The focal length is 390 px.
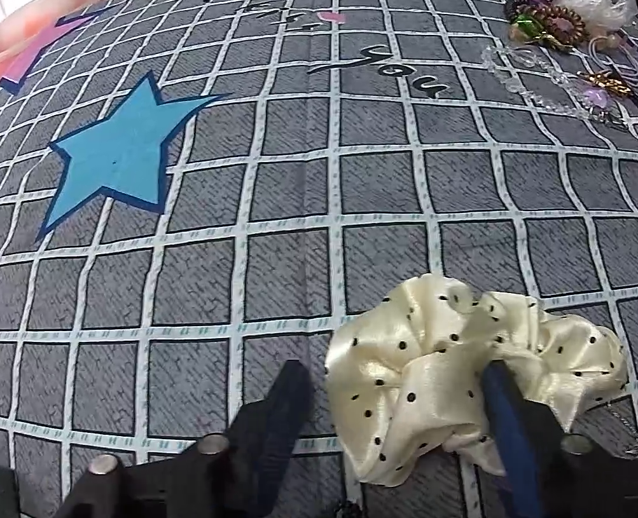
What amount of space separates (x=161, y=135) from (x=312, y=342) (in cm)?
14.7

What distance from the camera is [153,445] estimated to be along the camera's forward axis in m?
0.125

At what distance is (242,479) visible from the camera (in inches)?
2.84

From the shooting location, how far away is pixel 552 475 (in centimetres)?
5.9

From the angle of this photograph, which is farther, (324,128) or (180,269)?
(324,128)

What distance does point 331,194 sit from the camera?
0.567ft

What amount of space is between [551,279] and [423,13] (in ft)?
0.781

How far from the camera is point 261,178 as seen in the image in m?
0.181

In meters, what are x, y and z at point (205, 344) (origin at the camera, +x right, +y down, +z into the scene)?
(-0.044, 0.032, 0.144)

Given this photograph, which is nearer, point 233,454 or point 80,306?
point 233,454

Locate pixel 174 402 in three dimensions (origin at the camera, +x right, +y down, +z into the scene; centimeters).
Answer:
(-5.6, 5.2, 13.3)

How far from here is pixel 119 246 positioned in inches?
6.67

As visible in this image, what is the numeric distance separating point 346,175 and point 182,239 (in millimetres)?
80

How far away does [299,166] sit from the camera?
18.3 centimetres

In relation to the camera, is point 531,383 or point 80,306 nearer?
point 531,383

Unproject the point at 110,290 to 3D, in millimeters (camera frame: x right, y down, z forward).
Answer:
(-94, 13, 158)

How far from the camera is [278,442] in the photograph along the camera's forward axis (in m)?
0.090

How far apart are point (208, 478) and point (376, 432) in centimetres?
5.6

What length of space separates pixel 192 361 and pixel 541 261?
0.149 meters

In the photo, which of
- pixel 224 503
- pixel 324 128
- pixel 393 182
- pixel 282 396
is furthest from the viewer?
pixel 324 128

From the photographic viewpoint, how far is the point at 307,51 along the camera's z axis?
236 millimetres

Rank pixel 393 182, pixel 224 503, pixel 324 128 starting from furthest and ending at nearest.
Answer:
pixel 324 128 → pixel 393 182 → pixel 224 503

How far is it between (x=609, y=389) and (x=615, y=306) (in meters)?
0.050
